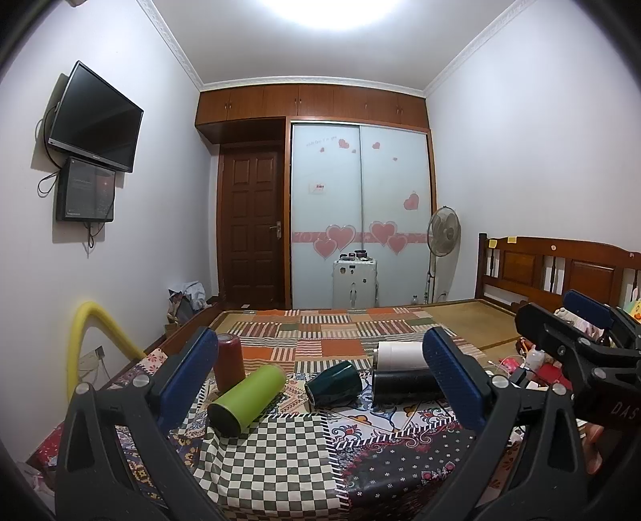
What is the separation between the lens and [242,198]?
110.50 inches

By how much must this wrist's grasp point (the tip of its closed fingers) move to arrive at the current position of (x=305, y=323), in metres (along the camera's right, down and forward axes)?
(-0.086, 0.324, 1.192)

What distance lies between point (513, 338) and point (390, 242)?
160.1 cm

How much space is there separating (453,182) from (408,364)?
210.7cm

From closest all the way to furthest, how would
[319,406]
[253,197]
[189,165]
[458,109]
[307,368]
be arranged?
1. [319,406]
2. [307,368]
3. [458,109]
4. [189,165]
5. [253,197]

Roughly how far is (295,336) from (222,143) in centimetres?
266.4

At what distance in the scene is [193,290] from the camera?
185.5 centimetres

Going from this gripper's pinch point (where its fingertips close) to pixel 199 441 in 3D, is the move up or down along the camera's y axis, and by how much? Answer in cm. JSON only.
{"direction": "down", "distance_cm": 22.1}

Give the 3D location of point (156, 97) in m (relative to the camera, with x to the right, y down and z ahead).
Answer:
(-1.252, -1.221, 1.251)

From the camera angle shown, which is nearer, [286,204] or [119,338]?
[119,338]

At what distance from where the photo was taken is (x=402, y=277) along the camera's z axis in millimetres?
2396

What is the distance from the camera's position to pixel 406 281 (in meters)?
2.400

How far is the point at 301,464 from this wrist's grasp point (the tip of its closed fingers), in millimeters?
263

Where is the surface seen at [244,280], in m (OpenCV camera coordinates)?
(-0.935, 0.273, 2.887)

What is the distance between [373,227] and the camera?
234.8 cm

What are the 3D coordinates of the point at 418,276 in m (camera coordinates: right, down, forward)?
(0.999, 0.190, 2.403)

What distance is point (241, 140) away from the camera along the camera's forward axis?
2.682 metres

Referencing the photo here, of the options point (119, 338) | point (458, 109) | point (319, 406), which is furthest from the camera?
point (458, 109)

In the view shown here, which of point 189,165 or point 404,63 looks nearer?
point 404,63

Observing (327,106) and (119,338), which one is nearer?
(119,338)

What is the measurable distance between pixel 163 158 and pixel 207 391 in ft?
6.230

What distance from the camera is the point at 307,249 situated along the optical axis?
7.678 feet

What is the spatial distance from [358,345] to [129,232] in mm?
1511

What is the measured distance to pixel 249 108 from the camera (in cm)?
211.3

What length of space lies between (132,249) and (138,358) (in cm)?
70.6

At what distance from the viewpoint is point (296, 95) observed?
7.007ft

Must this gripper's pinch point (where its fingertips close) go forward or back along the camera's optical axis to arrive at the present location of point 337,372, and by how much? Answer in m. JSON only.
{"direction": "forward", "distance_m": 0.261}
